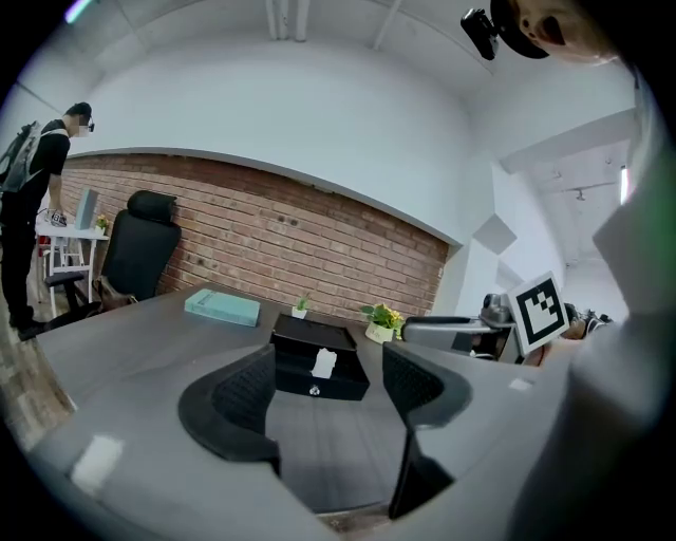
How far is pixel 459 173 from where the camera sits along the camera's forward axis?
35.64 inches

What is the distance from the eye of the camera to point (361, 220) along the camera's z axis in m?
0.91

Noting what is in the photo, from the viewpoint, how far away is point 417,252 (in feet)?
3.26

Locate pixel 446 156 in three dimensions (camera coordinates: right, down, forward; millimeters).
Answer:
(781, -801, 874)

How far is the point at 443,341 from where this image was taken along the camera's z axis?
14.0 centimetres

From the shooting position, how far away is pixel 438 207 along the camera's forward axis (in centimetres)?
86.5

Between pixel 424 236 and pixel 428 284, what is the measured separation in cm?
34.0

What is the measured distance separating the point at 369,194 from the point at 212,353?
878 mm

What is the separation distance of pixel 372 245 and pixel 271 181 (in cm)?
68.7

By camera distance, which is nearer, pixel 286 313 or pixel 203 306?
pixel 203 306

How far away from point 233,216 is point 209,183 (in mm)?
278

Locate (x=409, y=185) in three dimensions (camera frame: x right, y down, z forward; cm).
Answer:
(41.5, -47.9, 81.4)

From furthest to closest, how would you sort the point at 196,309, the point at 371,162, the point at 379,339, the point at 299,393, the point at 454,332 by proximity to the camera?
the point at 371,162 > the point at 379,339 > the point at 196,309 > the point at 299,393 > the point at 454,332

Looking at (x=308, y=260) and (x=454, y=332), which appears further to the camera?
(x=308, y=260)

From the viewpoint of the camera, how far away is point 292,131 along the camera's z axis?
0.67 metres

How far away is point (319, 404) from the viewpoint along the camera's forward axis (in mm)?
271

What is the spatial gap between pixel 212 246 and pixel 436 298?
4.855 feet

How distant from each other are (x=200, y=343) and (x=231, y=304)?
23.7 cm

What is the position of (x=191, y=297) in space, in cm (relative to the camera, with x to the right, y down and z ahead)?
(-51.1, 10.2, 44.2)

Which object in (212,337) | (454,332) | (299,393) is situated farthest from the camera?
(212,337)

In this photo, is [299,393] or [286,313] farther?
[286,313]

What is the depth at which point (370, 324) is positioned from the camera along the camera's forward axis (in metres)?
0.74

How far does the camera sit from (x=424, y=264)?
3.317 ft
